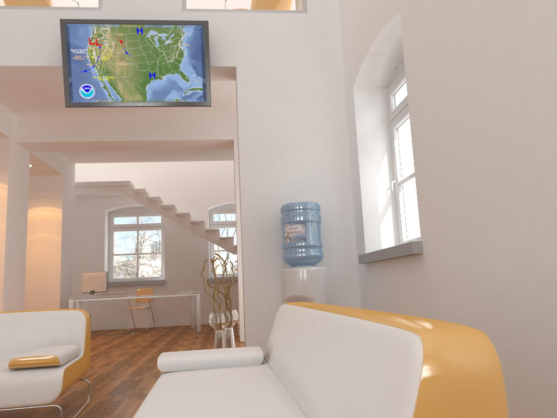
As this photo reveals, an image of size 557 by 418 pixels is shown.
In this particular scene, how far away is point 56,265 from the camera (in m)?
8.72

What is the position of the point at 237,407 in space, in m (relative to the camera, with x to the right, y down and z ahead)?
(-0.13, 0.64, 1.56)

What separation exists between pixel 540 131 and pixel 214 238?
28.8ft

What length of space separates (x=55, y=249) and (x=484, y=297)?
8.15m

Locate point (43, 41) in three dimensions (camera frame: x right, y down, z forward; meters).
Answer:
(-2.32, -1.66, 4.78)

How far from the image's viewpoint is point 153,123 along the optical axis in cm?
726

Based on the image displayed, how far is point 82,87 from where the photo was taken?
4636 mm

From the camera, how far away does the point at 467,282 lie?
257 centimetres

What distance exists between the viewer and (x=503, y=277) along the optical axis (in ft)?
7.32

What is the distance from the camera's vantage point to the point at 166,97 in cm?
473

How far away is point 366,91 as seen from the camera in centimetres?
471

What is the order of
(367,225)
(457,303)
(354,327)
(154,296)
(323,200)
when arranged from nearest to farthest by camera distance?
1. (354,327)
2. (457,303)
3. (367,225)
4. (323,200)
5. (154,296)

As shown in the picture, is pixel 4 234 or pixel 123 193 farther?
pixel 123 193

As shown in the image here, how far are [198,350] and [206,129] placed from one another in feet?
17.0

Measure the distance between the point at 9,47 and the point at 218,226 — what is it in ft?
23.1

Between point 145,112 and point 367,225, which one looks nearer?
point 367,225

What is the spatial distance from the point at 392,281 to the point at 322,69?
2.42 metres

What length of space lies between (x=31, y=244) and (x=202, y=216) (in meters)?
3.61

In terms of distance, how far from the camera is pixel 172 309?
10.7 metres

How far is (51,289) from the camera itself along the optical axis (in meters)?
8.64

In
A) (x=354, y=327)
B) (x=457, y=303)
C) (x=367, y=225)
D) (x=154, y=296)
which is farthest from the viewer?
(x=154, y=296)

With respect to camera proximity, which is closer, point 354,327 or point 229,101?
point 354,327

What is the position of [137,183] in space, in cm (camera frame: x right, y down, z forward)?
(-323, -58, 1102)
